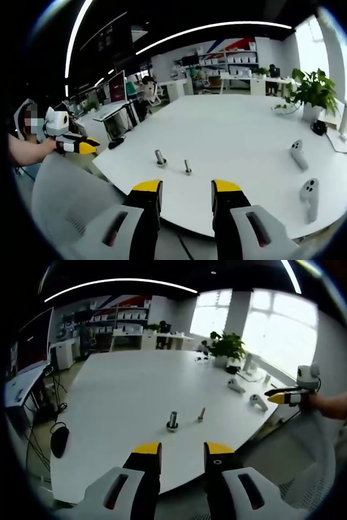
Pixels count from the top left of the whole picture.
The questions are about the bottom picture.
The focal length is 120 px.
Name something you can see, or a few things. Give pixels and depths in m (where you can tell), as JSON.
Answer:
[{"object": "white table", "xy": [125, 395], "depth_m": 0.441}, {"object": "potted plant", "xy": [226, 346], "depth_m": 0.923}, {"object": "black mouse", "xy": [58, 440]}, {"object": "thicker stud", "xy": [172, 421], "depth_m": 0.323}, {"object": "thinner bolt", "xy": [201, 414], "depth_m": 0.394}]

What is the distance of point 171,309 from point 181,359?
5137 mm

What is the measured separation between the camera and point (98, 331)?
11.967 ft

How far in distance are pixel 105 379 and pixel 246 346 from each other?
9.656ft

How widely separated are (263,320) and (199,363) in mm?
2381

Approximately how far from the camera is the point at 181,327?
14.955ft

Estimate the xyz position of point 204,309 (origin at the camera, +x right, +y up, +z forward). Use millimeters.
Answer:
(831, 3012, 3325)

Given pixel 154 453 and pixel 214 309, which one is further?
pixel 214 309

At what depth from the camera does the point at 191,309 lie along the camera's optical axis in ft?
12.594

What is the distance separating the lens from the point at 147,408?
408mm

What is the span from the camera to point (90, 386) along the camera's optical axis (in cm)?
43.8

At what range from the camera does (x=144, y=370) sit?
0.678 meters

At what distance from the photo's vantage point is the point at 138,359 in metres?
0.837

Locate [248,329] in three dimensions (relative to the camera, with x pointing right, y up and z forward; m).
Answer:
(1.663, 1.567, 2.196)

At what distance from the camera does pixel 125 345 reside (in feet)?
14.708

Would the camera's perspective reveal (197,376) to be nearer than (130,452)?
No

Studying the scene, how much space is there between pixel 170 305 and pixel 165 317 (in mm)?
736

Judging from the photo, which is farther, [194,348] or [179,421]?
[194,348]
